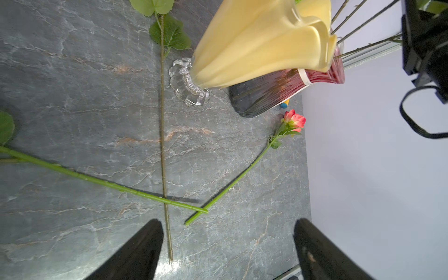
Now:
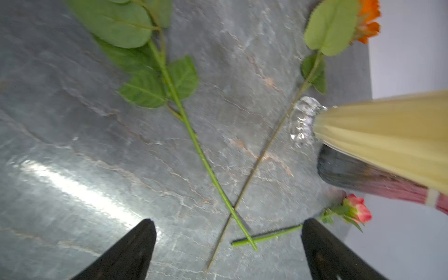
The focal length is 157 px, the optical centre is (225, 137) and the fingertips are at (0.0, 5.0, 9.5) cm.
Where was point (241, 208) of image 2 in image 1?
[173, 190]
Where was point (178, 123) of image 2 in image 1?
[24, 166]
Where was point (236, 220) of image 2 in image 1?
[174, 204]
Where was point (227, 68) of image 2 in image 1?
[51, 82]
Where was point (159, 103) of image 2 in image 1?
out of view
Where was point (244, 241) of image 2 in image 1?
[198, 213]
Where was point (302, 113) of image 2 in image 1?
[182, 75]
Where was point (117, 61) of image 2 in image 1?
out of view
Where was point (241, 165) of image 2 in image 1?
[144, 157]
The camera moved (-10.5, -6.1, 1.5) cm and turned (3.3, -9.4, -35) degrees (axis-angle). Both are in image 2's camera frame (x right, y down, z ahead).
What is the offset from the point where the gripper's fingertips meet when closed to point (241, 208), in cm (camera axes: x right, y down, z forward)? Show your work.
Same point in image 1: (173, 190)
Lens distortion: small
With the camera's turn undone = (173, 190) rotated by (-3.3, 9.4, 35) degrees = (176, 166)
Shift in x = 176 − 241 = -65 px
Pixels from centre = 176 − 225 = -49 px
Depth = (focal length × move right − pixels from centre × move ahead) ÷ shift = (157 × (-10.5) − (-49) × 1.5) ÷ (-65) = (-1648.5 − (-73.5)) ÷ (-65) = -1575 ÷ (-65) = 24.2 cm
Right of the camera ≈ 2.4 cm
Down from the camera ≈ 10.2 cm
Offset = (right, down, depth) − fingertips = (2.4, 10.2, 24.2) − (0.0, 5.0, 9.5) = (2.4, 5.2, 14.7) cm
Would closing now pinch that exact spot? no
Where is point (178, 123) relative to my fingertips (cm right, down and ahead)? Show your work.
Same point in image 1: (24, 166)
Lens distortion: small
With the camera's turn undone = (24, 166) rotated by (-3.3, 9.4, 35) degrees = (94, 75)
Shift in x = 94 − 178 = -84 px
Pixels from centre = 94 − 225 = -131 px
Depth = (focal length × move right − pixels from centre × move ahead) ÷ shift = (157 × (-10.5) − (-131) × 1.5) ÷ (-84) = (-1648.5 − (-196.5)) ÷ (-84) = -1452 ÷ (-84) = 17.3 cm
Right of the camera = (x − centre x) × depth ÷ focal length = (178 − 225) × 17.3 ÷ 157 = -5.2 cm
Down from the camera = (y − centre y) × depth ÷ focal length = (123 − 137) × 17.3 ÷ 157 = -1.5 cm
Offset = (right, down, depth) − fingertips = (-5.2, -1.5, 17.3) − (0.0, 5.0, 9.5) = (-5.2, -6.5, 7.8) cm
Would closing now pinch that exact spot? no
